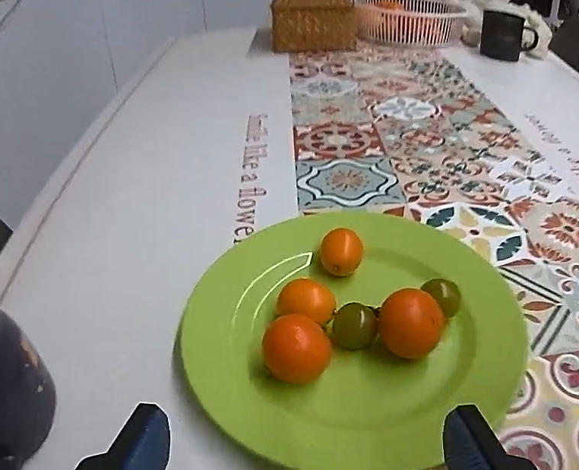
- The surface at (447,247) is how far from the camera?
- It's roughly 0.335 metres from the lens.
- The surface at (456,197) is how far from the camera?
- It's roughly 0.421 metres from the lens.
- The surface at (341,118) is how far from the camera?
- It's roughly 0.578 metres from the lens.
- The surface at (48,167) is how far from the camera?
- It's roughly 1.314 metres from the lens.
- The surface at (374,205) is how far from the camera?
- It's roughly 0.416 metres from the lens.
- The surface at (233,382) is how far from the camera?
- It's roughly 0.257 metres from the lens.
